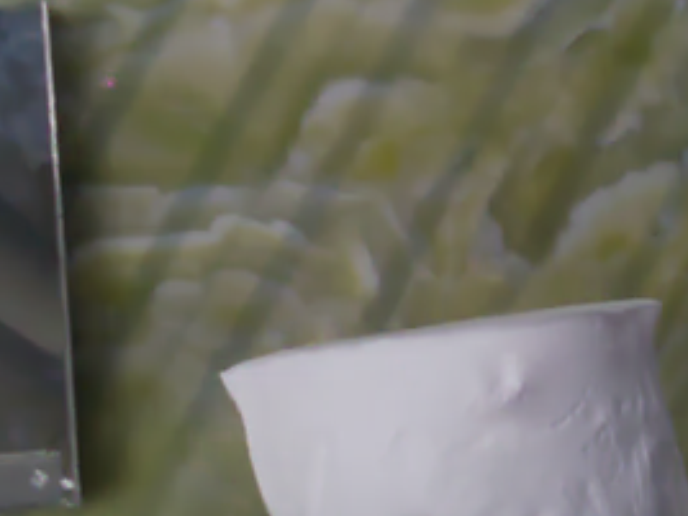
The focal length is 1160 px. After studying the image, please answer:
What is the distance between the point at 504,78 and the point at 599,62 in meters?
0.04

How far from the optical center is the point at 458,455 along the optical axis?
0.17 metres

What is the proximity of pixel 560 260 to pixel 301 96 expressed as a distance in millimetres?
114

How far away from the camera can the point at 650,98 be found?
0.43 m

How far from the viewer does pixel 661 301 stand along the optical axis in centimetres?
43.1

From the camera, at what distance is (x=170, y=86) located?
0.43 meters

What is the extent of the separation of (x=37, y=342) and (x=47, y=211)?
0.05 metres

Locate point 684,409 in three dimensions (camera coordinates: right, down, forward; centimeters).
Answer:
(13.0, 5.8, 43.1)

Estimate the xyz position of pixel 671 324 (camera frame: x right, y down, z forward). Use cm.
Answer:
(12.4, 2.6, 43.1)

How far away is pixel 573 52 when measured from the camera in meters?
0.43

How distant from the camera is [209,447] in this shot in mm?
436

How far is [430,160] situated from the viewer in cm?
43.2

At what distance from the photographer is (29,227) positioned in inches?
16.80

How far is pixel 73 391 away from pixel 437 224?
144 millimetres

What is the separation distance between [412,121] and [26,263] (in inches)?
5.71

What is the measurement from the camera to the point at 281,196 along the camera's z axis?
1.423 feet

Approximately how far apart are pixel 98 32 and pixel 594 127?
18.4 centimetres

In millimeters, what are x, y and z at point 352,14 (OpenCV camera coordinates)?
(4, -90, 432)
